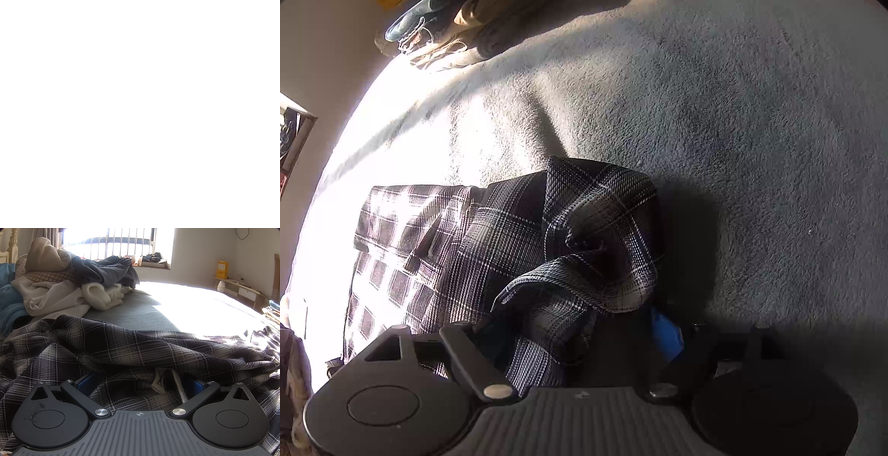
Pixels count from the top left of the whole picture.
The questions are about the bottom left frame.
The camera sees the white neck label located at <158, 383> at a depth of 12 cm.
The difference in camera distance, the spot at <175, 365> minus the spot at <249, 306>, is -98 cm.
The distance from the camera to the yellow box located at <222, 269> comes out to 136 cm.
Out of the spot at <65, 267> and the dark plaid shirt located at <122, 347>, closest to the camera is the dark plaid shirt located at <122, 347>.
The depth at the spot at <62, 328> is 16 cm.
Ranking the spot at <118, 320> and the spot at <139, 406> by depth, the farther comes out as the spot at <118, 320>.
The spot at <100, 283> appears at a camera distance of 28 cm.
